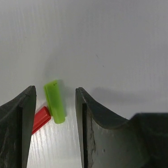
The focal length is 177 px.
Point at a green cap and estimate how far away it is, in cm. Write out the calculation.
Location: (55, 101)
Opposite edges: (49, 82), (60, 123)
Span in pixels = √((60 - 49)² + (123 - 82)²) = 42 px
Real span ≈ 4.1 cm
Distance from the camera = focal length × real span / span in pixels = 177 × 4.1 / 42 = 17.3 cm
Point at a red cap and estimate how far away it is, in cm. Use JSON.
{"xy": [41, 120], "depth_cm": 17.1}
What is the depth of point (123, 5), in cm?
16.0
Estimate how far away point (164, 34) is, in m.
0.160
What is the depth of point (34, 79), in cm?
17.3
